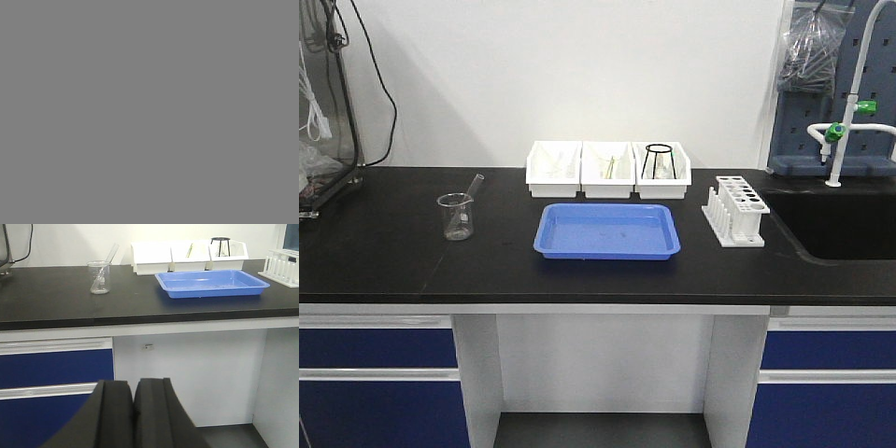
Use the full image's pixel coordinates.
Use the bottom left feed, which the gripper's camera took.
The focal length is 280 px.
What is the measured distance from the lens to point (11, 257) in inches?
47.41

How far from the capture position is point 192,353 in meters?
1.23

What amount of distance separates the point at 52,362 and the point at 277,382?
90.2 cm

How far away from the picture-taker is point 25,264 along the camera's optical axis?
1.34m

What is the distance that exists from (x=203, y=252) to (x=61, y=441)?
1.20m

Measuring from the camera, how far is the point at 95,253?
1.36 meters

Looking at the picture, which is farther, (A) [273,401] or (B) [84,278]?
(A) [273,401]

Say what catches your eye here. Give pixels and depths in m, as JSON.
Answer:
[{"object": "rack", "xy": [290, 267], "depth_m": 0.996}]

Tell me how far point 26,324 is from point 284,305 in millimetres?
701

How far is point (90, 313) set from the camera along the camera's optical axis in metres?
0.75

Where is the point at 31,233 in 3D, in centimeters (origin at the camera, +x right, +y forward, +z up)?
(-55.5, 128.0, 48.2)

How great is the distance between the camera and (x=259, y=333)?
4.060ft

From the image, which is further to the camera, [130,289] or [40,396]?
[130,289]

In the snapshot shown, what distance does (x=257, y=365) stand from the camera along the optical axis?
130.4cm

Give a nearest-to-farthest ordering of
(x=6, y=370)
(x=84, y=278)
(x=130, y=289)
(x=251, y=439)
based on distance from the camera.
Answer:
(x=6, y=370), (x=130, y=289), (x=84, y=278), (x=251, y=439)

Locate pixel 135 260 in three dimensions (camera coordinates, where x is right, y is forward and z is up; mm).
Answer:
(-56, 1129, 305)

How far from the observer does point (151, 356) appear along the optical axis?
121.3 cm

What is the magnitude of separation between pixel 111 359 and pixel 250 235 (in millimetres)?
1044
